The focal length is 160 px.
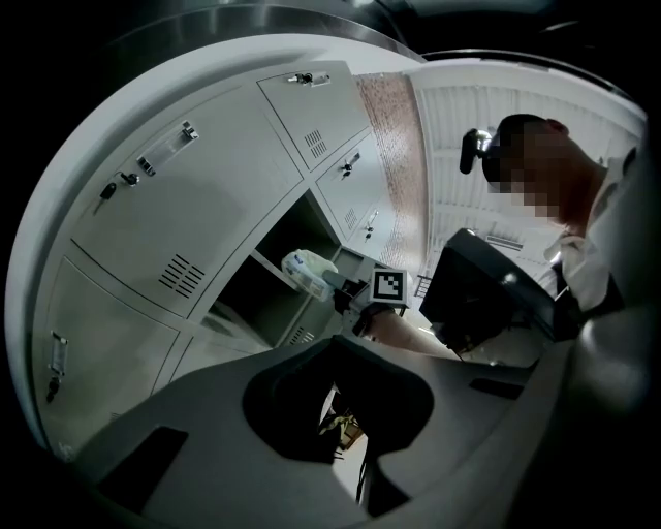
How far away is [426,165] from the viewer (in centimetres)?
298.4

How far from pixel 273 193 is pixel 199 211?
0.526 ft

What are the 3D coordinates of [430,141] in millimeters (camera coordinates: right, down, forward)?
(2097, -2602, 2491)

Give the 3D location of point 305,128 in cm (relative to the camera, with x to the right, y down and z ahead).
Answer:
(-7.0, -35.3, 33.2)

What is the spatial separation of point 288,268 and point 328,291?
0.365 ft

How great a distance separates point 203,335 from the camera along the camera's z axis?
26.5cm

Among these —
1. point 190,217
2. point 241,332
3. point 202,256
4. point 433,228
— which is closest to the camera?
point 190,217

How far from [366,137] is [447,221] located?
4750 millimetres

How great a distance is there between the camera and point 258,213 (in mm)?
314

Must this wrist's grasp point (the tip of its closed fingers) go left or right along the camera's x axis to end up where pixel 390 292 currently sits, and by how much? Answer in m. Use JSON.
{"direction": "right", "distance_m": 0.097}

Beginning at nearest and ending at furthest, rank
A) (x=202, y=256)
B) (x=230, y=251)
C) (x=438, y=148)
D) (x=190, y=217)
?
(x=190, y=217) < (x=202, y=256) < (x=230, y=251) < (x=438, y=148)

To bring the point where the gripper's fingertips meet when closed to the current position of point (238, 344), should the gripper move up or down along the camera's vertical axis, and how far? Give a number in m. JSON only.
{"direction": "down", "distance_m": 0.156}

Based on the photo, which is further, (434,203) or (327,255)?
(434,203)

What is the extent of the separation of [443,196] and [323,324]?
4729 mm

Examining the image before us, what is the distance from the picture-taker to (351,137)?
47.1 cm

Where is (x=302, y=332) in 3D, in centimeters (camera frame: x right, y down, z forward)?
(-9.5, 22.3, 46.9)

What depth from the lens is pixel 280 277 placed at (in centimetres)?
46.2

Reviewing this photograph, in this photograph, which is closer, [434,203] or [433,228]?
[434,203]

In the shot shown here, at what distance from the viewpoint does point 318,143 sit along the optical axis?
37.7 cm

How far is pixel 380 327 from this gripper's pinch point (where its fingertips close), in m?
0.198

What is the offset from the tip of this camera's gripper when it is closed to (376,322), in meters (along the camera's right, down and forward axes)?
(0.077, 0.062, 0.170)

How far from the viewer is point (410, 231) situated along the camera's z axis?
2850 mm

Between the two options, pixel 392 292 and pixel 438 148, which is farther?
pixel 438 148

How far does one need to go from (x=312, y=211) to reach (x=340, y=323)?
359mm

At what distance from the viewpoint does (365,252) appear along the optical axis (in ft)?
2.416

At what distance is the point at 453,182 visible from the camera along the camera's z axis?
119.68 inches

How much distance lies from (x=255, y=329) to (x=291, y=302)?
6.72 inches
